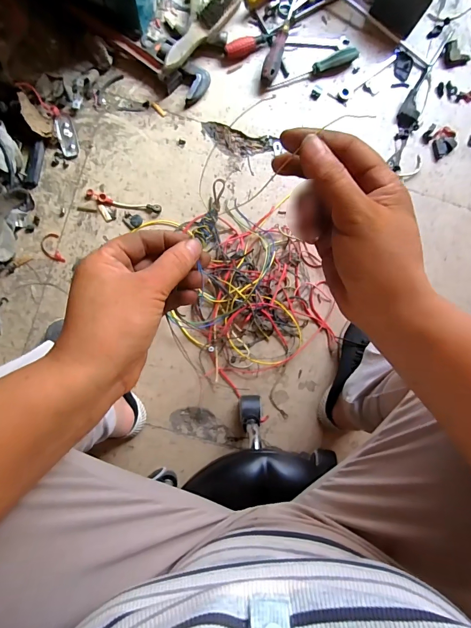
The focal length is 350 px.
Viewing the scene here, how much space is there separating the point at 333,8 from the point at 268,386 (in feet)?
2.573

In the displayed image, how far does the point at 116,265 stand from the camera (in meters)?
0.239

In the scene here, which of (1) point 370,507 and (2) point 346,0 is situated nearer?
(1) point 370,507

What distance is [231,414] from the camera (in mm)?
677

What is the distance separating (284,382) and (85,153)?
589 millimetres

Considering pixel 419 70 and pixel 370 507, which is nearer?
pixel 370 507

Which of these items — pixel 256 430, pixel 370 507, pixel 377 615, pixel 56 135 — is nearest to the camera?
pixel 377 615

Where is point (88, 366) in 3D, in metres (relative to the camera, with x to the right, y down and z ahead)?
(-0.084, 0.030, 0.199)

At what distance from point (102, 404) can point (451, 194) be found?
0.791 meters

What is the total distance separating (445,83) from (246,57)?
16.36 inches

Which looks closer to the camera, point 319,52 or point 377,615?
point 377,615

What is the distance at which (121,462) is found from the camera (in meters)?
0.651

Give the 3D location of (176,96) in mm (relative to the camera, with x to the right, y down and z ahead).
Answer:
(-116, -427, 685)

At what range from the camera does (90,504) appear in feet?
1.024

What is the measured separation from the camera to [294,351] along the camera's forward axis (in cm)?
68.7

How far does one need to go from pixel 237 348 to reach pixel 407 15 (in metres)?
0.733

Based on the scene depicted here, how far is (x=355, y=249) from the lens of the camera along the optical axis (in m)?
0.208

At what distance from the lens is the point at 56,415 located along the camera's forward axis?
192 mm

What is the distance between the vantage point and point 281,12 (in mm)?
698

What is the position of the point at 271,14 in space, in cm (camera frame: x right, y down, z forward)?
(7.1, -60.1, 70.0)

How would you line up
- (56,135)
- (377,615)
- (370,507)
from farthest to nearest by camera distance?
(56,135) → (370,507) → (377,615)

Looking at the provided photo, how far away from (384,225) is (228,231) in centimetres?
50.8

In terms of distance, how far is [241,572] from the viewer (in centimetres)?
22.7
